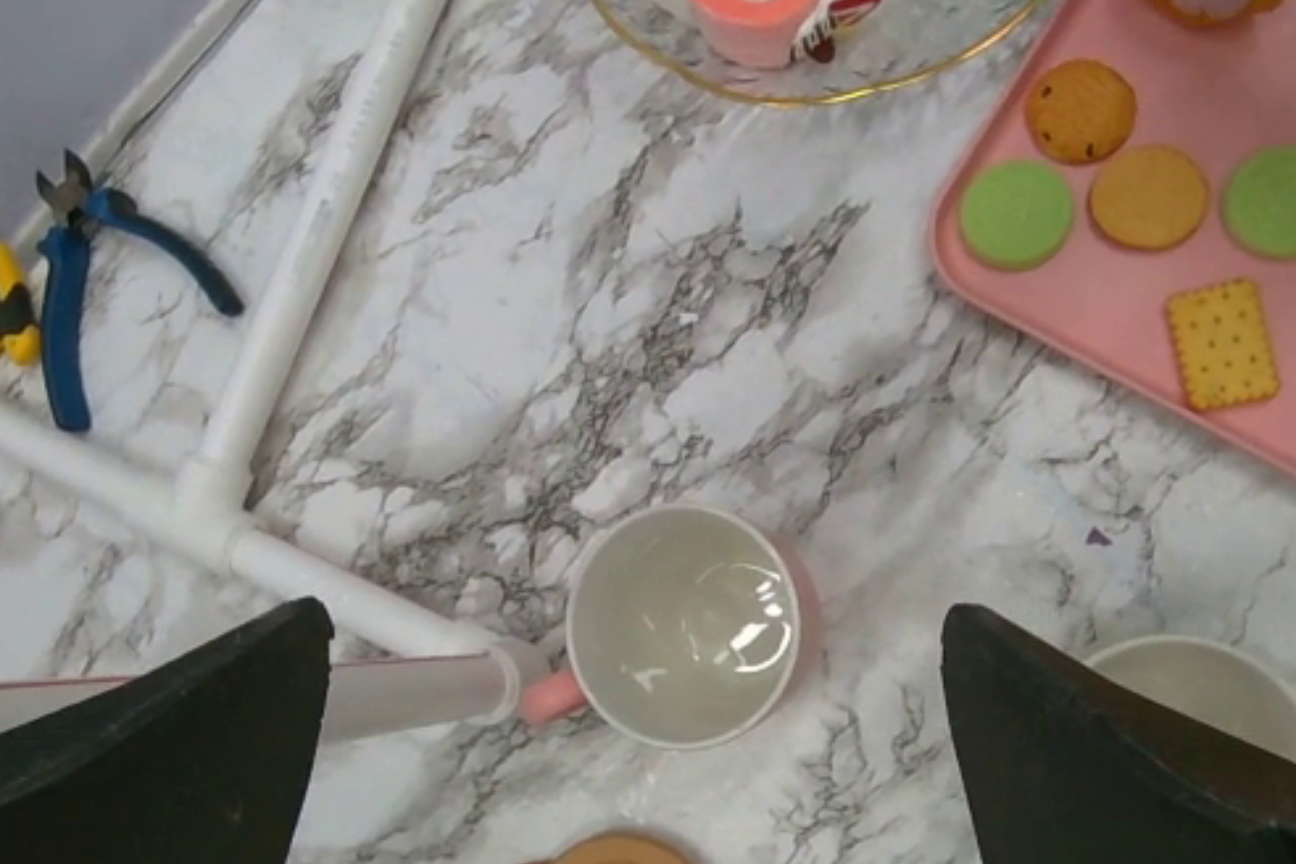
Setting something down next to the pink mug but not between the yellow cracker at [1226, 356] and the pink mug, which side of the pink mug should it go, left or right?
left
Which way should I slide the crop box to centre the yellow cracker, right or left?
right
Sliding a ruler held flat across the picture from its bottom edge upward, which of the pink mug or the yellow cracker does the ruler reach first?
the pink mug
